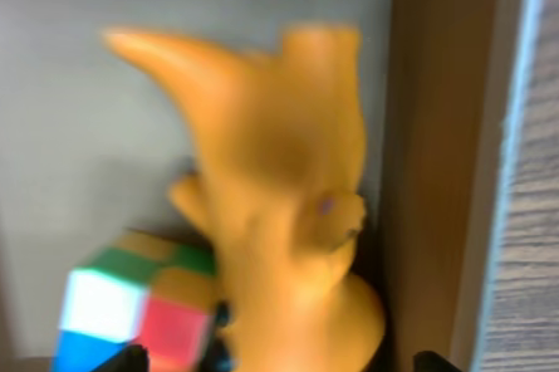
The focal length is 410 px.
1. When the large orange toy at column 270, row 107 and the colourful puzzle cube at column 138, row 294 are slid together sideways, which edge of the colourful puzzle cube at column 138, row 294 makes contact, left or right?
right
2. With columns numbered from the left edge, is the column shift that would bring the colourful puzzle cube at column 138, row 294 to the centre negative or positive?
positive
